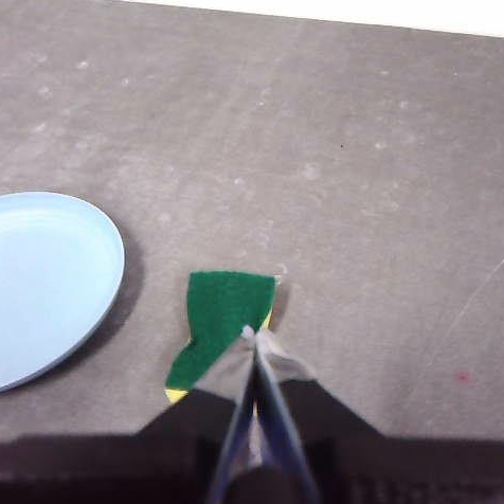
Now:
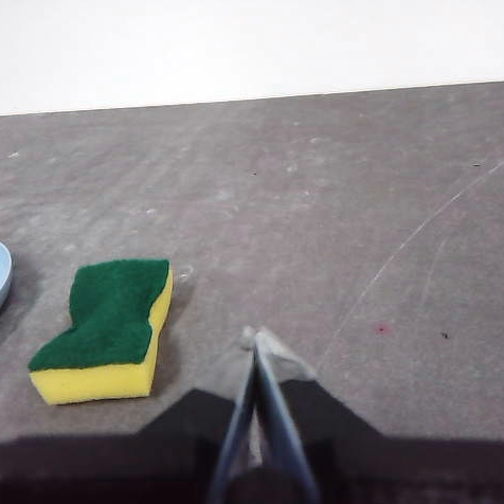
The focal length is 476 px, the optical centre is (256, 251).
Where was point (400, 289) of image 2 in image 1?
[482, 333]
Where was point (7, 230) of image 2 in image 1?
[98, 181]
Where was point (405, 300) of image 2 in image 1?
[485, 347]
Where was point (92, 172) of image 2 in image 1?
[171, 109]
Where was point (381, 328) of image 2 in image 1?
[462, 376]
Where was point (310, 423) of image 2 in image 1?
on the gripper
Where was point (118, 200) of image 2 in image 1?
[203, 159]
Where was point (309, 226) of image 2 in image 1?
[398, 234]
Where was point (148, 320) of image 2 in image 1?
hidden
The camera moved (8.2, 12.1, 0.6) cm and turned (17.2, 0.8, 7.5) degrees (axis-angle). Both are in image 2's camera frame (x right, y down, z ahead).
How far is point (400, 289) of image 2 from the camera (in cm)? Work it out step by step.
In image 1: (482, 333)
Lens distortion: small
With the camera's turn undone = (482, 333) rotated by (-17.2, -0.8, -7.5) degrees = (514, 457)
Parallax in y = 457 - 289 = 168 px
Pixels from centre = 457 - 251 = 206 px
Depth = (focal length × move down - pixels from centre × move ahead) / parallax = (476 × 12.1 - 206 × 0.6) / 168 = (5759.6 - 123.6) / 168 = 5636 / 168 = 33.5 cm
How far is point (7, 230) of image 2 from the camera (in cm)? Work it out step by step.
In image 1: (98, 181)
Lens distortion: small
With the camera's turn undone = (98, 181) rotated by (-17.2, -0.8, -7.5) degrees = (91, 347)
Parallax in y = 347 - 230 = 117 px
Pixels from centre = 347 - 251 = 96 px
Depth = (focal length × move down - pixels from centre × move ahead) / parallax = (476 × 12.1 - 96 × 0.6) / 117 = (5759.6 - 57.6) / 117 = 5702 / 117 = 48.7 cm
